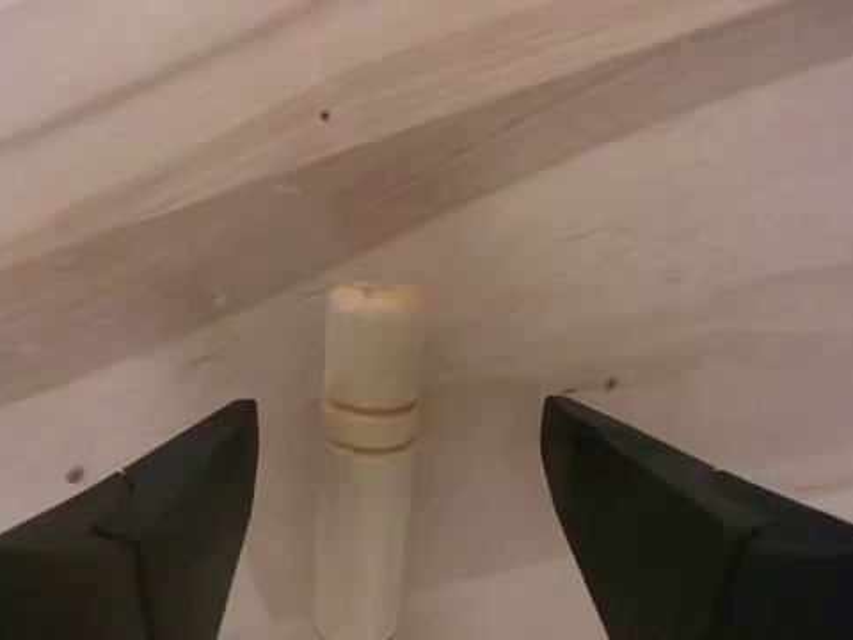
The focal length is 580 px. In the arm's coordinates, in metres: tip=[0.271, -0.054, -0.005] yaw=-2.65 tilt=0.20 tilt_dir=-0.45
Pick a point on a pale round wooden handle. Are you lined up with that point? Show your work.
Pale round wooden handle: pixel (368, 452)
Where the gripper would land: (404, 420)
Offset right in the picture ≈ -0.006 m
Offset up in the picture ≈ -0.003 m
Picture right, in the arm's axes = (cos(yaw), sin(yaw)) = (cos(-2.65), sin(-2.65)) = (-0.882, -0.472)
Picture up, in the arm's axes = (-sin(yaw), cos(yaw)) = (0.472, -0.882)
Move = offset right × picture right + offset up × picture up = -0.006 × (-0.882, -0.472) + (-0.003) × (0.472, -0.882) = (0.004, 0.005) m
New position = tip + move = (0.271, -0.054) + (0.004, 0.005) = (0.275, -0.049) m
Length of the move = √(0.004² + 0.005²) = 0.006 m
Lined up (within 0.02 m)? 0.006 < 0.02, so yes
